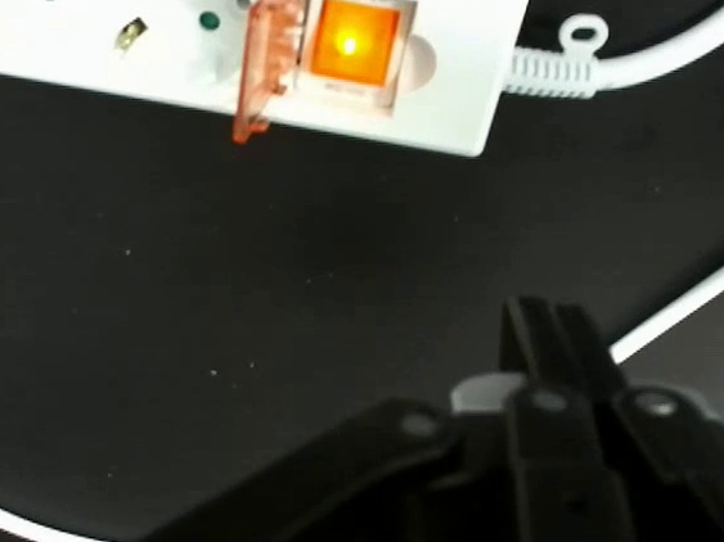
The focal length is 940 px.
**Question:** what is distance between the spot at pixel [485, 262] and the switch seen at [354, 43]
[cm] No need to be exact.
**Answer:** 11 cm

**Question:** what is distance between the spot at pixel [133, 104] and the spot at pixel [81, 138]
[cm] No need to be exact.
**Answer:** 2 cm

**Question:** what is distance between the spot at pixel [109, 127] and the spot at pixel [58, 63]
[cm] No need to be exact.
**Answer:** 5 cm

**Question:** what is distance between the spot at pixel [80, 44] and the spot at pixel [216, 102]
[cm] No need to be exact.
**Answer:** 4 cm

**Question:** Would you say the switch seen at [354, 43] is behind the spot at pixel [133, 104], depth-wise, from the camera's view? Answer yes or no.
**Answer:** no

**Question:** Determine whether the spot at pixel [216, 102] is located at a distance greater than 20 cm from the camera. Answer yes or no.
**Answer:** yes

